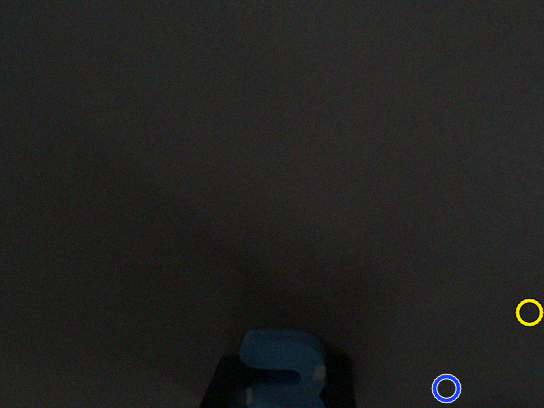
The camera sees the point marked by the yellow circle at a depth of 14 cm.
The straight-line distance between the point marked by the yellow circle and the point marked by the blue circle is 3 cm.
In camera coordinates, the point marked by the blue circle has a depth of 15 cm.
